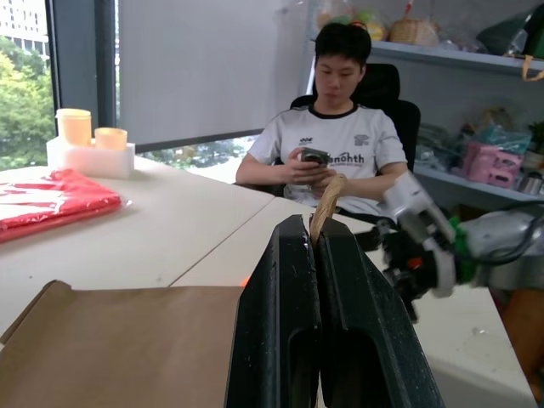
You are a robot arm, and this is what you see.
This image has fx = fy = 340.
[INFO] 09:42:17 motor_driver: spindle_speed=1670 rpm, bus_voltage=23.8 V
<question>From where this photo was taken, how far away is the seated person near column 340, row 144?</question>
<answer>109.1cm</answer>
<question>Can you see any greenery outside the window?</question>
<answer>Yes, there is.</answer>
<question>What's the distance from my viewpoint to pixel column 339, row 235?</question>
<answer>7.7cm</answer>
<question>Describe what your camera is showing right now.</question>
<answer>A black gripper holds a thin brown item above a white table with a brown paper or cardboard item and a red plastic package on it, while a person in a white T-shirt sits behind the table looking at a handheld device, with another robot arm to the right.</answer>
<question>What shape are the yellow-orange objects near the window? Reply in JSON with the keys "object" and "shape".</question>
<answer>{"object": "yellow-orange objects near the window", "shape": "cylindrical"}</answer>
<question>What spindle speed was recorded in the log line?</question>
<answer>1670 rpm</answer>
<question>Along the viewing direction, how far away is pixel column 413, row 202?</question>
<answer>32.5cm</answer>
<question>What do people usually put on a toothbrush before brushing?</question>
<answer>Toothpaste</answer>
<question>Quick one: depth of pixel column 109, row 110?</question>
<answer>94.7cm</answer>
